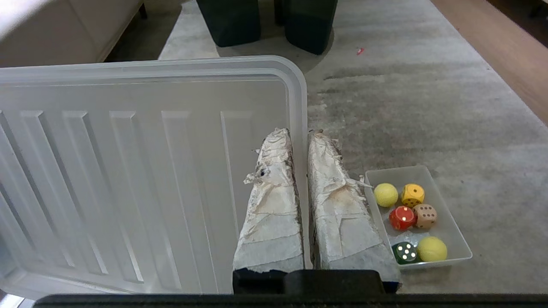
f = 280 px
A card covers exactly one half of the image, right or left. Which half must it be if the yellow die located at (413, 194) is hidden?
1: left 2: right
Answer: 2
If you counted objects on each side of the photo's vertical midline, which side's count, left or right, would include the yellow die located at (413, 194)?
1: right 2: left
Answer: 1
